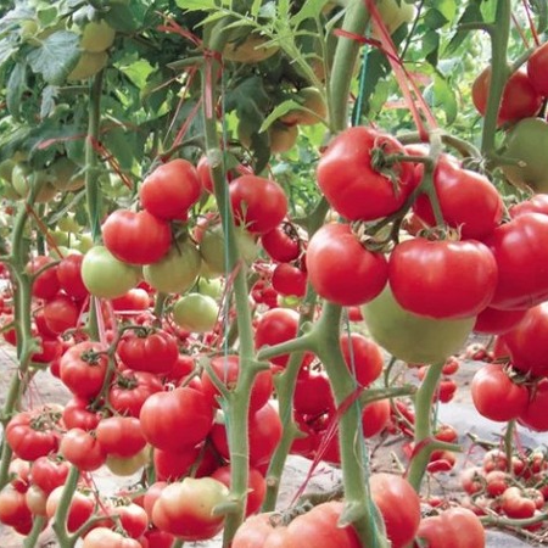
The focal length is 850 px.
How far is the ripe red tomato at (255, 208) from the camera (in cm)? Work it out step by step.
Edge pixels: (257, 175), (258, 235)
Actual size: about 7.0 cm
Apparent size = sqrt((258 - 257)^2 + (235 - 175)^2) = 60 px
Depth = focal length * actual size / apparent size = 850 * 7.0 / 60 = 99.2 cm
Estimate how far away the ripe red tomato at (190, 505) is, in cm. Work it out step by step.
Edge pixels: (152, 507), (224, 507)
Actual size: about 7.8 cm
Apparent size = 224 - 152 = 72 px
Depth = focal length * actual size / apparent size = 850 * 7.8 / 72 = 92.1 cm
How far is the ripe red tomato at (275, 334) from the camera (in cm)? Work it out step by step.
Edge pixels: (278, 307), (278, 366)
Actual size: about 7.5 cm
Apparent size = 366 - 307 = 59 px
Depth = focal length * actual size / apparent size = 850 * 7.5 / 59 = 108.1 cm
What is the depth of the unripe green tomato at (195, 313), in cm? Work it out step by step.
Edge pixels: (172, 313), (219, 313)
Actual size: about 7.1 cm
Apparent size = 219 - 172 = 47 px
Depth = focal length * actual size / apparent size = 850 * 7.1 / 47 = 128.4 cm
